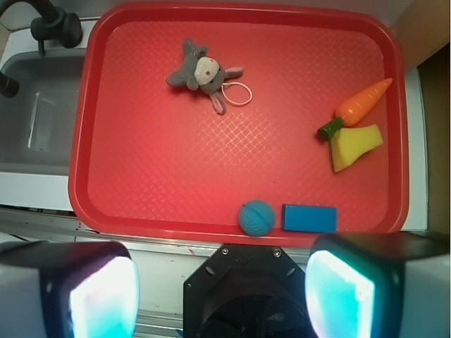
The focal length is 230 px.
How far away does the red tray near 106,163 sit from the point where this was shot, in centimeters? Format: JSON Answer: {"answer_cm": 28.6}
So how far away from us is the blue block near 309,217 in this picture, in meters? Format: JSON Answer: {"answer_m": 0.255}
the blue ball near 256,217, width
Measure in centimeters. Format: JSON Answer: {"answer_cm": 3.8}
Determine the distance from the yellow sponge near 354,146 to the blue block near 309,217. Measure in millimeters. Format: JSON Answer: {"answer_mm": 94}
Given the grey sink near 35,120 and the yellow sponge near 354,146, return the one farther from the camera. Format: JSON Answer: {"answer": "grey sink"}
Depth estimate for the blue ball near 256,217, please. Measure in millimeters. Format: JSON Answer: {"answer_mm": 238}
